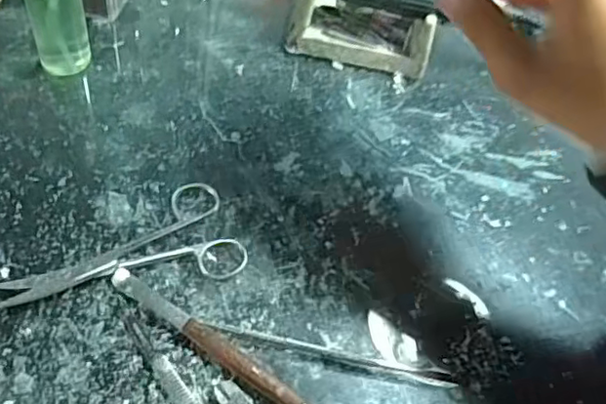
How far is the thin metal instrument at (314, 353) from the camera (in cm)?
32.7
